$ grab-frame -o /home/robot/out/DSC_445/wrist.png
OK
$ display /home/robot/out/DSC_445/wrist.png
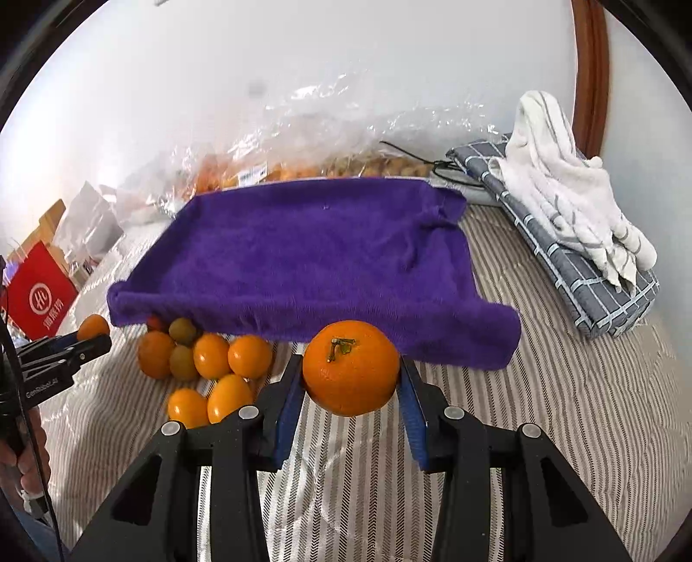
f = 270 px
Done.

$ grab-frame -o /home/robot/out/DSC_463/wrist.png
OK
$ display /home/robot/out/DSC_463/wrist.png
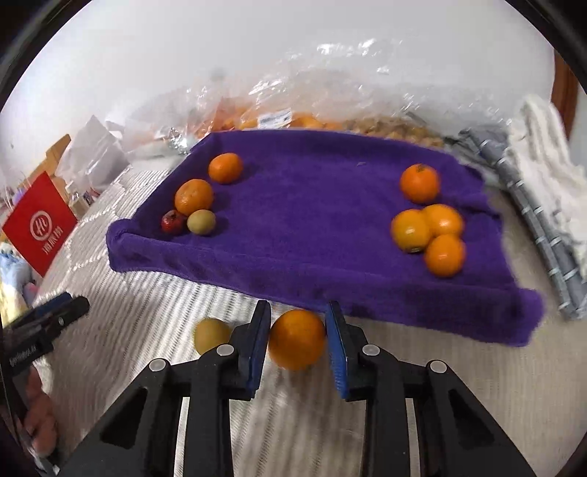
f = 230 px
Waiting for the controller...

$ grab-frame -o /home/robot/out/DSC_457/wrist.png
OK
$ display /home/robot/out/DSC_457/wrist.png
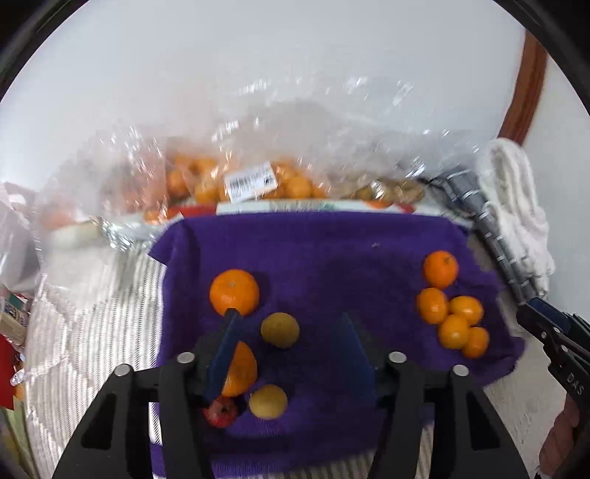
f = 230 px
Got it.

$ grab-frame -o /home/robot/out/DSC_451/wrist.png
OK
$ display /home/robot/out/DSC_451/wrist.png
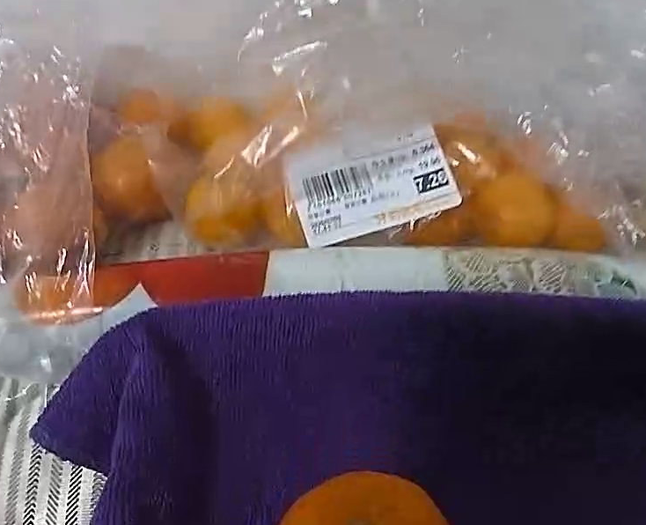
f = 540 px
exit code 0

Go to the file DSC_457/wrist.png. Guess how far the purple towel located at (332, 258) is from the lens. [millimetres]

It's 227 mm away.

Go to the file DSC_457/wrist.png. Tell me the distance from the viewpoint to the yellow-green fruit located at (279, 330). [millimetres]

It's about 157 mm away.

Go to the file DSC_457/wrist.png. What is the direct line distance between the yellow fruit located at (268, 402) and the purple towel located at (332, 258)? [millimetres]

approx 148 mm

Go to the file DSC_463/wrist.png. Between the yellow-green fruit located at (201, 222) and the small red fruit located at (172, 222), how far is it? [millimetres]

~34 mm

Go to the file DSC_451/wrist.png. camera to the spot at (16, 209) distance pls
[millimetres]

I'd say 158 mm.

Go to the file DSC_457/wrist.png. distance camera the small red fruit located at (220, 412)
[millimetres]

About 118 mm.

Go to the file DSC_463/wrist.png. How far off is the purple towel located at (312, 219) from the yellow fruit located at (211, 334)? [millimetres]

Around 127 mm, point to point.

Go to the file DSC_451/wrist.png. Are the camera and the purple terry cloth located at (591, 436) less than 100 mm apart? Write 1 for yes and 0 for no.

0

